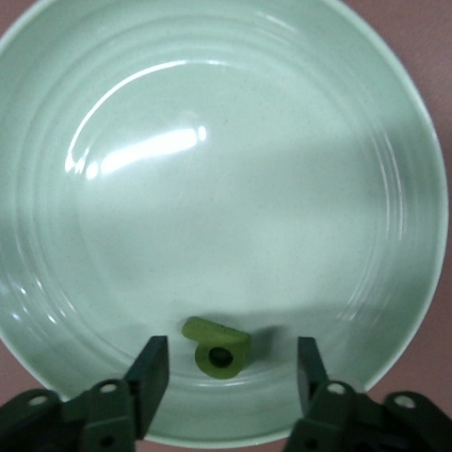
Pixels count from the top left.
- green plate position in the image: 403,189
